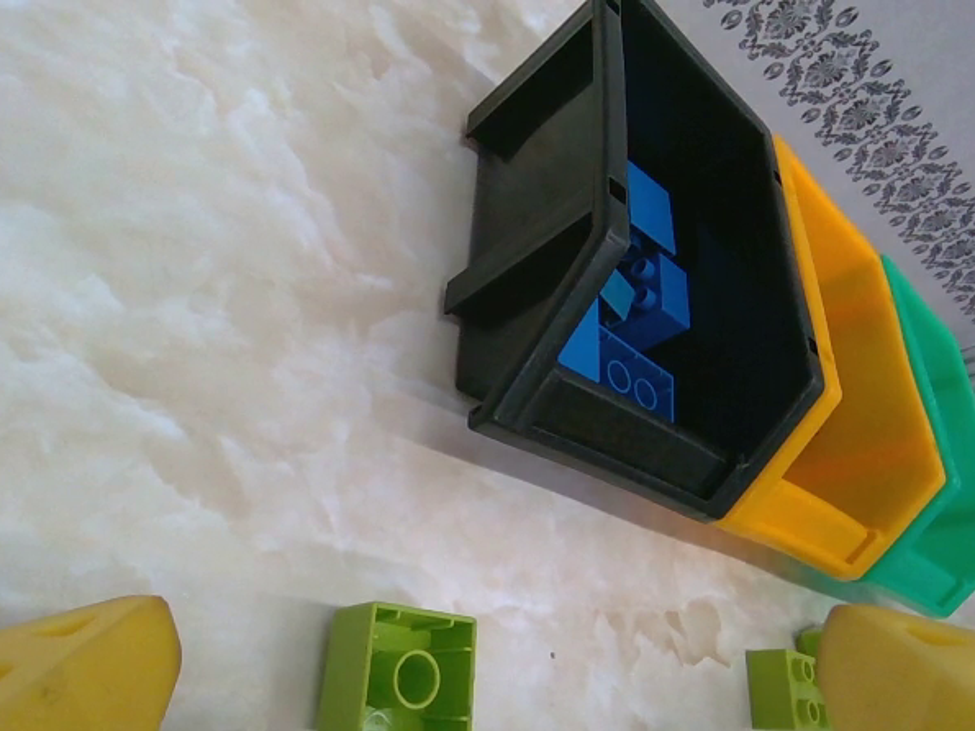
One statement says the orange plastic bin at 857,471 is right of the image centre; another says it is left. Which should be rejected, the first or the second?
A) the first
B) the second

B) the second

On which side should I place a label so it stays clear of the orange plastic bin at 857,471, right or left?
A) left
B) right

A) left

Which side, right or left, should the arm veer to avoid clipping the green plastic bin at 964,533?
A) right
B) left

B) left

